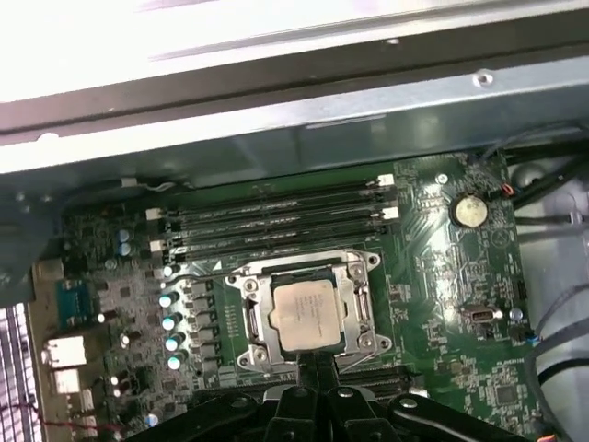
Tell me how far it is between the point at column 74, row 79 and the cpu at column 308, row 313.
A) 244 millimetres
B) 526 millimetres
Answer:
A
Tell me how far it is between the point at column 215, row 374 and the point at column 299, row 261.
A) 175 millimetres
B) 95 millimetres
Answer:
B
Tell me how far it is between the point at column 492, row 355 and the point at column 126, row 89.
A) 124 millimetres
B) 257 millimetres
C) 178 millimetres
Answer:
B
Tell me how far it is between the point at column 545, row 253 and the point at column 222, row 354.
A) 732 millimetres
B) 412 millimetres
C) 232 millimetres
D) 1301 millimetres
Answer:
C
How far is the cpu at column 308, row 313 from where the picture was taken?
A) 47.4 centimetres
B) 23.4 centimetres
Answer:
B
